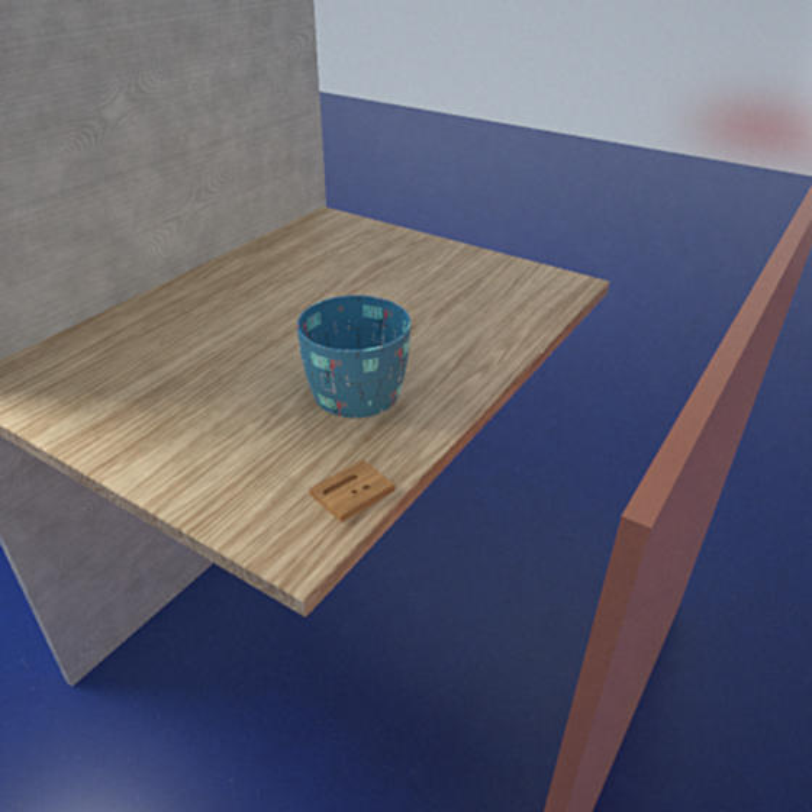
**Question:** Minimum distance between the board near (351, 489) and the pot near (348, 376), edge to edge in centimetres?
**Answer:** 10.5 centimetres

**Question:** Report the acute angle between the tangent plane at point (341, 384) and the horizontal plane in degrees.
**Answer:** 83 degrees

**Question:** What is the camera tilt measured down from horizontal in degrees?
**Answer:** 36 degrees

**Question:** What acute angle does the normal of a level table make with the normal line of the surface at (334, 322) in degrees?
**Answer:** 86 degrees

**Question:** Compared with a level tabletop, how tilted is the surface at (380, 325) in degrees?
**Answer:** 85 degrees

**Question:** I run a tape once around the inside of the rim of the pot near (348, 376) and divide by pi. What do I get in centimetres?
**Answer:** 16.5 centimetres

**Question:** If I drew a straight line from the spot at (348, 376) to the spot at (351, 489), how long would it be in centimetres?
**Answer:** 17.4 centimetres

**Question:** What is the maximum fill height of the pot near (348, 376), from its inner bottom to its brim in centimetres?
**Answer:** 12.6 centimetres

